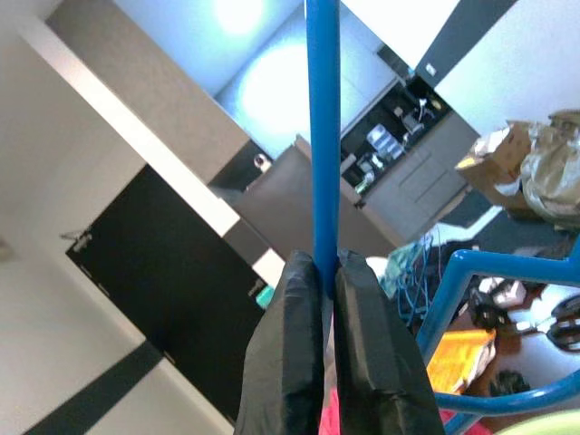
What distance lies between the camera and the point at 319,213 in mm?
92

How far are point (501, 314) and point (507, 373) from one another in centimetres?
8.7

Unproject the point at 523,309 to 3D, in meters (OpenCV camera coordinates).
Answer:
(0.290, 0.114, 0.461)

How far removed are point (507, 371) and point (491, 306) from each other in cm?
9.2

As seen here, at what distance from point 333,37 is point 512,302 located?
506 mm

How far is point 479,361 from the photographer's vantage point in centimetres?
45.0

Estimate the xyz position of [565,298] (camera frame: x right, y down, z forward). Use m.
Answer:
(0.316, 0.092, 0.425)

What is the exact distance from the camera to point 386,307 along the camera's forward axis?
7.5cm

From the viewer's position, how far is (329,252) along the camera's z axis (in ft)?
0.31

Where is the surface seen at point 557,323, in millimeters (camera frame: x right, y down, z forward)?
(295, 116, 408)

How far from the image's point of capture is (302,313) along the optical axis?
0.07m

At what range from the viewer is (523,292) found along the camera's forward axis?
0.48 m

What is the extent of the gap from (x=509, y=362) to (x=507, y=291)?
10.7 centimetres

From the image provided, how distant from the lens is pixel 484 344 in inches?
18.16

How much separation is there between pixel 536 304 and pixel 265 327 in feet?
1.62

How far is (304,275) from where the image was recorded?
0.288 feet

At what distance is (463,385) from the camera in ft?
1.45
